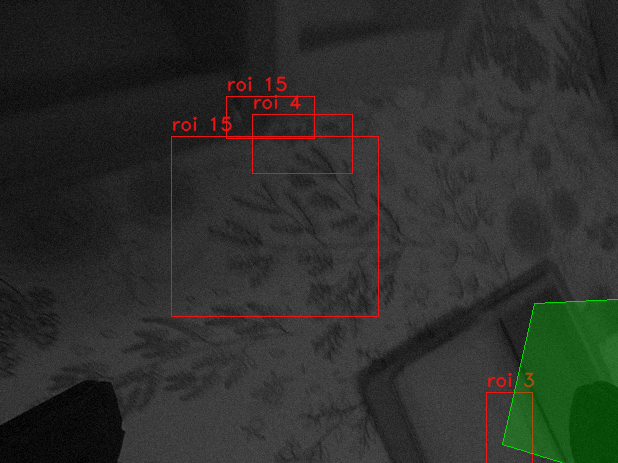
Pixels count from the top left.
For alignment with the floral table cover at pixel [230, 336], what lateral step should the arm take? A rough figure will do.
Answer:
49 millimetres to the left
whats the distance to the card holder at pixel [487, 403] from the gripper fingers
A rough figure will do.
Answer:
177 millimetres
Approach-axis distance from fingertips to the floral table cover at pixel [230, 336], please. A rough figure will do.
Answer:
99 millimetres
